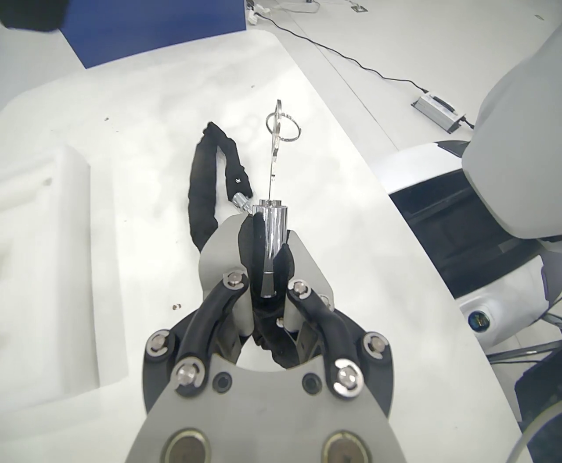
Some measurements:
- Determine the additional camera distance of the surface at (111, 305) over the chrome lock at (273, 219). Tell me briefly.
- by 4.4 inches
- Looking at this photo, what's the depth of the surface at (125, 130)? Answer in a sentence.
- The camera is 13.0 inches from the surface at (125, 130).
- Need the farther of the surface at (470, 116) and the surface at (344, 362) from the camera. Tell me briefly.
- The surface at (470, 116).
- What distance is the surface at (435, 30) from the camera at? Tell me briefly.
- Approximately 63.3 inches.
